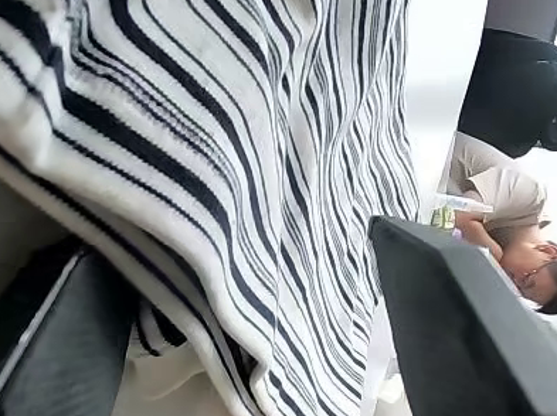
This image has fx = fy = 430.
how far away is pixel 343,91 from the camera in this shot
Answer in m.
0.154
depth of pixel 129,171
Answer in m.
0.064
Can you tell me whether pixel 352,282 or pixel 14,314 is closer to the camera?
pixel 14,314
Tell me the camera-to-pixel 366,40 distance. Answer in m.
0.158
